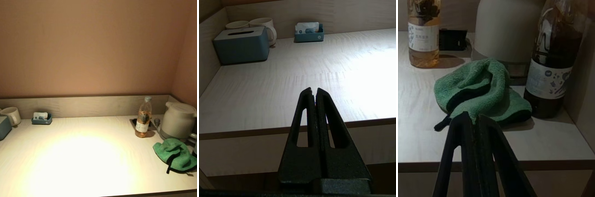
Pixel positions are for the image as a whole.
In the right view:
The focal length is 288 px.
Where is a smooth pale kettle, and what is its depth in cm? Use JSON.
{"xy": [507, 16], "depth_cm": 49.2}
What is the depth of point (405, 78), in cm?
57.0
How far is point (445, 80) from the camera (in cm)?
50.5
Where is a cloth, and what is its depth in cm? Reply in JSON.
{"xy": [481, 91], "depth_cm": 47.6}
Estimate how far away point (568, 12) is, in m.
0.377
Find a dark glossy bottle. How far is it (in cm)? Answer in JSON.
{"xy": [554, 49], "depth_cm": 40.6}
